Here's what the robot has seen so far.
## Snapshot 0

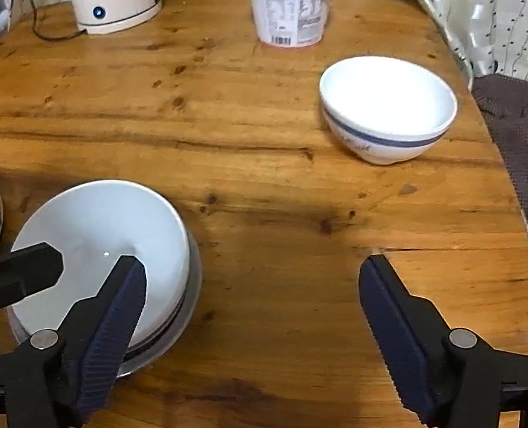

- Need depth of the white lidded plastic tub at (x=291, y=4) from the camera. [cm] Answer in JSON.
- {"value_cm": 38.5}
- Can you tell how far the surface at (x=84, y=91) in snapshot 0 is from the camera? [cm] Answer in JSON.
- {"value_cm": 40.3}
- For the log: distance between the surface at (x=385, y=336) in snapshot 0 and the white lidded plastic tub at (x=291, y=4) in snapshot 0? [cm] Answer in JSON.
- {"value_cm": 39.3}
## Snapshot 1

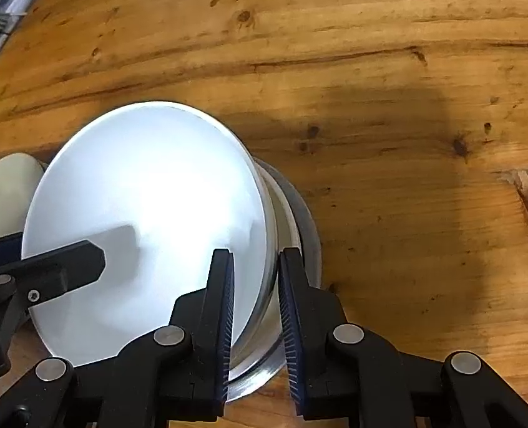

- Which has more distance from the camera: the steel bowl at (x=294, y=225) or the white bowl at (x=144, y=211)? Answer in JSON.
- {"value": "white bowl"}
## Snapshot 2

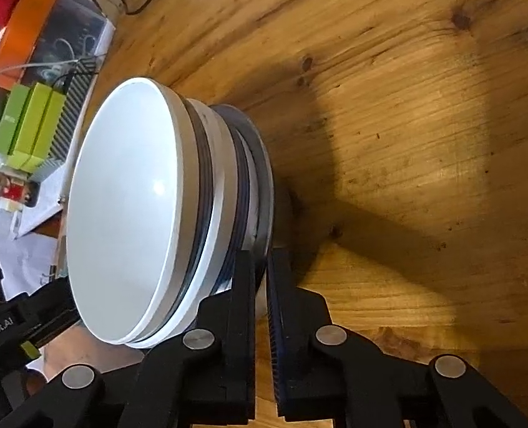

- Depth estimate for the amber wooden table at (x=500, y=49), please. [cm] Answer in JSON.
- {"value_cm": 11.5}
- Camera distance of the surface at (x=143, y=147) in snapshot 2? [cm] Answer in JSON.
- {"value_cm": 18.4}
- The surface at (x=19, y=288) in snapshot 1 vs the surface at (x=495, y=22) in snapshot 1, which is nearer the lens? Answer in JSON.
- {"value": "surface at (x=19, y=288) in snapshot 1"}
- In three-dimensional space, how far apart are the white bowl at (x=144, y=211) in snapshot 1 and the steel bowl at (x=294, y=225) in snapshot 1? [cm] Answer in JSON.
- {"value_cm": 7.3}
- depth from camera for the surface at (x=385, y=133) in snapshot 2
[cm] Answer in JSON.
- {"value_cm": 15.2}
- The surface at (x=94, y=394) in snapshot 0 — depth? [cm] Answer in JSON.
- {"value_cm": 7.2}
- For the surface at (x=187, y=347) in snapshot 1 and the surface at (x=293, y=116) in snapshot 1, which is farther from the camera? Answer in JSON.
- {"value": "surface at (x=293, y=116) in snapshot 1"}
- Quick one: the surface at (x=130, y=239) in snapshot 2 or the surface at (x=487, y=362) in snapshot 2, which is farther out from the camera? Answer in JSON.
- {"value": "surface at (x=130, y=239) in snapshot 2"}
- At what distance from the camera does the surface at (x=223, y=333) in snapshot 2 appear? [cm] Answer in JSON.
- {"value_cm": 8.7}
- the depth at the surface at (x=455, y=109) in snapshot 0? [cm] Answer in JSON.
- {"value_cm": 26.3}
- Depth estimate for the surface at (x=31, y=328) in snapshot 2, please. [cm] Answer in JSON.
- {"value_cm": 16.3}
